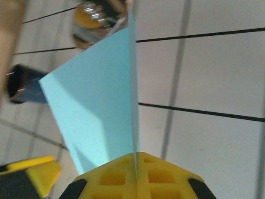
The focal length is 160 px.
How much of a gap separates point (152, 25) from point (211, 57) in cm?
10.8

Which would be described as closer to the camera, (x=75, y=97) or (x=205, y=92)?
(x=75, y=97)

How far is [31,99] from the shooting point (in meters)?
0.298

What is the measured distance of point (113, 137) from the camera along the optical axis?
0.388 feet

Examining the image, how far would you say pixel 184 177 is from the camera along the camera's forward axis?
0.208ft

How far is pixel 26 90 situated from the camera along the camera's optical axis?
0.919ft

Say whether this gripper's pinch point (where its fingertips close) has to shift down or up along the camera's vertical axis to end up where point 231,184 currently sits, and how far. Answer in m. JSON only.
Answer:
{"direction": "down", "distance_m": 0.052}

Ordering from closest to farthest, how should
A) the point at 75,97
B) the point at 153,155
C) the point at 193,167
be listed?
the point at 75,97, the point at 193,167, the point at 153,155

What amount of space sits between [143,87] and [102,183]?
0.186m

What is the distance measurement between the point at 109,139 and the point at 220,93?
0.470 ft

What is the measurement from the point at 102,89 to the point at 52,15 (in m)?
0.416

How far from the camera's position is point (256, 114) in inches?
6.63

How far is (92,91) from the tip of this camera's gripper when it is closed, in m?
0.058

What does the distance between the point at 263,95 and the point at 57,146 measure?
33.2 centimetres

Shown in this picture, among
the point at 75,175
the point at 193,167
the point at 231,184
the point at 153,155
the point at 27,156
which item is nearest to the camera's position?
the point at 231,184

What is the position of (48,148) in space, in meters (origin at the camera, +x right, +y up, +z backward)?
(-0.171, -0.096, -0.330)

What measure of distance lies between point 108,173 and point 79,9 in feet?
1.111

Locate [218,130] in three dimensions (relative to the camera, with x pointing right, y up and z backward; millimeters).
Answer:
(97, -33, -183)

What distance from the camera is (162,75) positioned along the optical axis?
23.1 centimetres

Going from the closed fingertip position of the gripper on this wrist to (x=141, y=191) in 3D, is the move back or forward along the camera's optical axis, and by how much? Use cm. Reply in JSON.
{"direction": "back", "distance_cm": 3.7}

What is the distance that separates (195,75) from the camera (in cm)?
20.8

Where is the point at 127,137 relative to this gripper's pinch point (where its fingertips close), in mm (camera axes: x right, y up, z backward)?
(-5, 9, -22)

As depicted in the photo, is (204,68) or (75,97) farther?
(204,68)

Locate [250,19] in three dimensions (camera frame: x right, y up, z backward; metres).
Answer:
(0.136, 0.095, -0.187)

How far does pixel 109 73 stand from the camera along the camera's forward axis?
112 mm

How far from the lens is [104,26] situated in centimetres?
28.1

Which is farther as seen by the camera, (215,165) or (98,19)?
(98,19)
